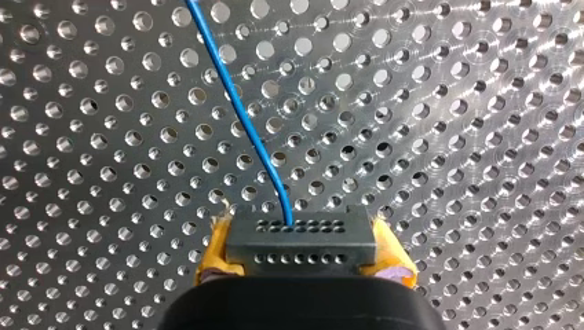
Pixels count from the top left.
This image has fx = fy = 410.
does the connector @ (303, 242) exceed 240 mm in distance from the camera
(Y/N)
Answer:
N
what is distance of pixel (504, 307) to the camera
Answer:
The camera is 276 mm from pixel (504, 307).
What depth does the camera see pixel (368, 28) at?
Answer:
Roughly 211 mm from the viewpoint.
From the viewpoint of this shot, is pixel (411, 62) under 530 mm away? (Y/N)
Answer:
Y
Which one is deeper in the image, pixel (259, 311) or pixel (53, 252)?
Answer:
I think pixel (53, 252).
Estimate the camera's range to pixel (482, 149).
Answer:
I'd estimate 235 mm.
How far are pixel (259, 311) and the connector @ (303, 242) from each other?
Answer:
Best guess: 40 mm.
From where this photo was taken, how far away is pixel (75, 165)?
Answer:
Close to 242 mm.
